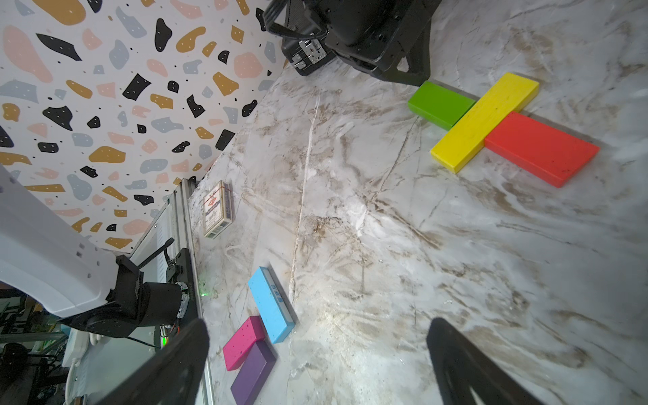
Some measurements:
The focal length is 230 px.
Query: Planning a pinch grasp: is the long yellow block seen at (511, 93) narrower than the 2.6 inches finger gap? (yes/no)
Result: yes
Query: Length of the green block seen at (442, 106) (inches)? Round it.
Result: 2 inches
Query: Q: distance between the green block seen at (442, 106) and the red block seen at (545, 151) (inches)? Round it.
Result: 4 inches
